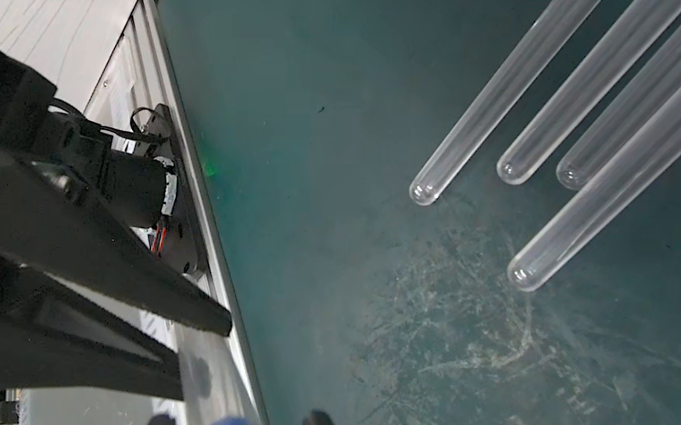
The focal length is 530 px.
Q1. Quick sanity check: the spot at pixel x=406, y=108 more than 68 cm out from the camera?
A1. no

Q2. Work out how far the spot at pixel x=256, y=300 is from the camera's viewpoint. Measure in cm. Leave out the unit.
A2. 37.1

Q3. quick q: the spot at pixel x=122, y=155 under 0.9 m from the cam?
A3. yes

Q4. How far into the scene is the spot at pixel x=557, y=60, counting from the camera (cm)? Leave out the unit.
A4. 25.5

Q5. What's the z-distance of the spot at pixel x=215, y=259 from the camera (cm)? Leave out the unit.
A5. 40.8

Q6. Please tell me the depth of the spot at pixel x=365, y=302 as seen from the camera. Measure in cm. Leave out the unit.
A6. 30.7

